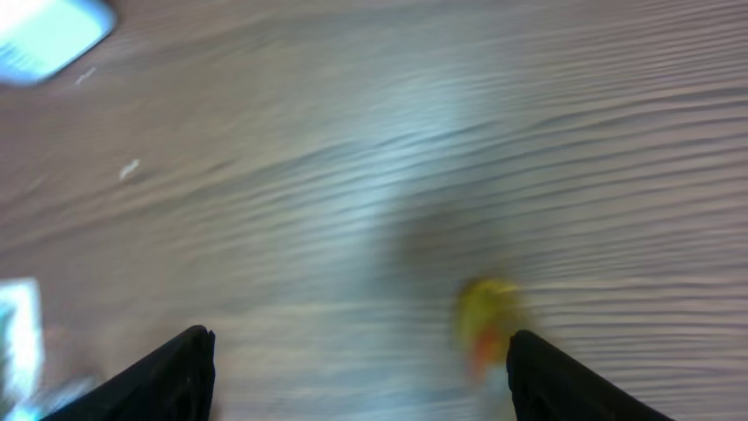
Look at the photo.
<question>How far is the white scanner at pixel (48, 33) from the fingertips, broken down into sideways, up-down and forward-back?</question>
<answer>Head 23.2 centimetres left, 7.4 centimetres up and 22.3 centimetres forward.</answer>
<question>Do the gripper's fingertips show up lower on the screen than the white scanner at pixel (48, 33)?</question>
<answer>Yes.</answer>
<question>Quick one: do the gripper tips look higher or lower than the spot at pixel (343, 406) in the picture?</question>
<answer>The gripper tips are higher in the picture.</answer>
